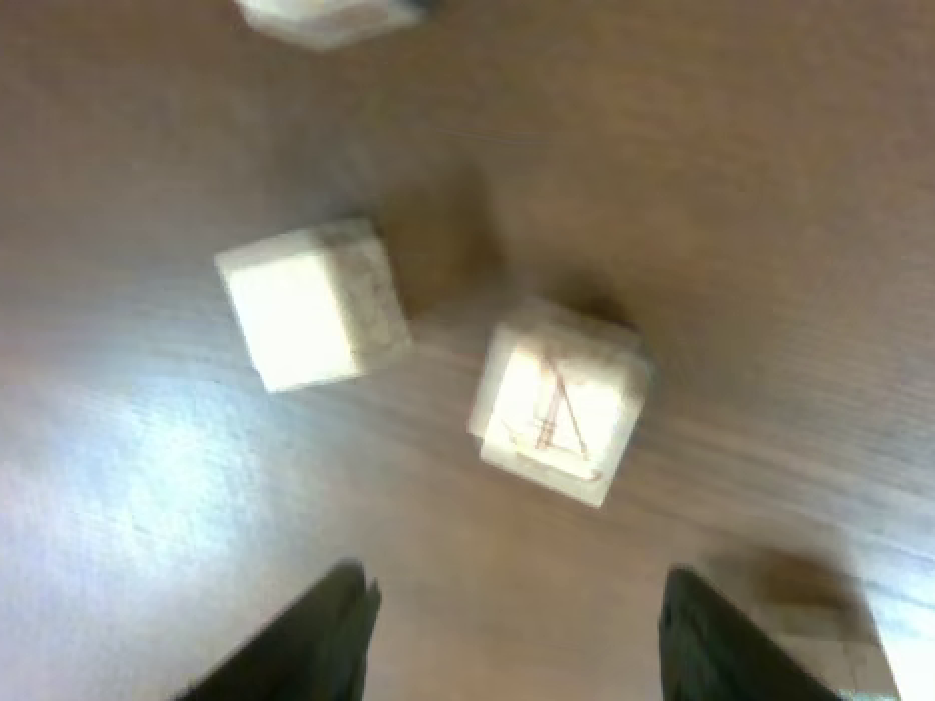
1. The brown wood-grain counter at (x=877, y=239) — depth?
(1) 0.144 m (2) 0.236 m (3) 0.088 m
(1)
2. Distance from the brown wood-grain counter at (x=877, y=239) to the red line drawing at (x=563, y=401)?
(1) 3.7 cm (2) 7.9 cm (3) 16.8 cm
(2)
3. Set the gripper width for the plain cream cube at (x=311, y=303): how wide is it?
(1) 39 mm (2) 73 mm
(1)
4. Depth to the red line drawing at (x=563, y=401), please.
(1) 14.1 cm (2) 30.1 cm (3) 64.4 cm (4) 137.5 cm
(1)
